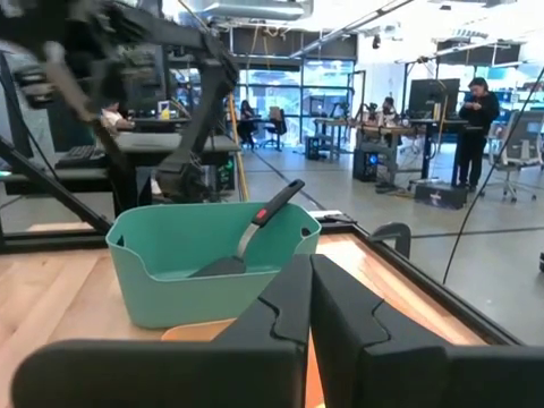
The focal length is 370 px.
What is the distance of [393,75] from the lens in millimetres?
5491

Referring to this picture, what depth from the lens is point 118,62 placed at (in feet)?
1.610

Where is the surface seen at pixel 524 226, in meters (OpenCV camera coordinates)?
(2.348, 0.206, 3.332)

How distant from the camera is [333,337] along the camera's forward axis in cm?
7.5

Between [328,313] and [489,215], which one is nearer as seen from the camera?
[328,313]

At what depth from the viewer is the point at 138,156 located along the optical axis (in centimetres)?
112.9

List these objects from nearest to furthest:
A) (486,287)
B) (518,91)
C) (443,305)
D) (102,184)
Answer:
(443,305) < (102,184) < (486,287) < (518,91)

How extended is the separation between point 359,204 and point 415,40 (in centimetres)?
296.7

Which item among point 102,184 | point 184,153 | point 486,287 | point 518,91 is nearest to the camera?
point 184,153

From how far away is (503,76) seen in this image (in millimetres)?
5156

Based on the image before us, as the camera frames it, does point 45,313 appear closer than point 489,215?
Yes

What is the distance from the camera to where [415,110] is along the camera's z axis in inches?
173.05

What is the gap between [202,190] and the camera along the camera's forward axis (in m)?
0.761

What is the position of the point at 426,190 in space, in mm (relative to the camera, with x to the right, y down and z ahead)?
(1739, -146, 4071)

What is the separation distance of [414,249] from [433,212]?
110.3 cm

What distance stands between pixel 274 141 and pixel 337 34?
180.6 cm

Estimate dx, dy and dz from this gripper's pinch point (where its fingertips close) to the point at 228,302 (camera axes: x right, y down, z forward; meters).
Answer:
(-0.067, 0.103, 0.349)

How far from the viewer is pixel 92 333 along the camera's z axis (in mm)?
454

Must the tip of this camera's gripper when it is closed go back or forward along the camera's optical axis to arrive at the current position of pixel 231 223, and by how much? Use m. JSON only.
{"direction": "forward", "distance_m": 0.500}

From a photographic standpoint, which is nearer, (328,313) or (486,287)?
(328,313)

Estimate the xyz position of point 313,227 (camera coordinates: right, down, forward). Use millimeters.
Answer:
(60, 33, 528)

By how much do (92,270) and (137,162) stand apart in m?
0.571

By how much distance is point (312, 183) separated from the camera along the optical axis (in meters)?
4.902

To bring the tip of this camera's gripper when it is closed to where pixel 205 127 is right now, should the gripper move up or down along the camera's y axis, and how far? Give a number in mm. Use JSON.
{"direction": "up", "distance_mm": 176}

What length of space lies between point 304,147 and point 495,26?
3.131 metres

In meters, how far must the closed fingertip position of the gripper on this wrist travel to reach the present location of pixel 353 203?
4.001

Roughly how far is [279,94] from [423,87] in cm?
221.0
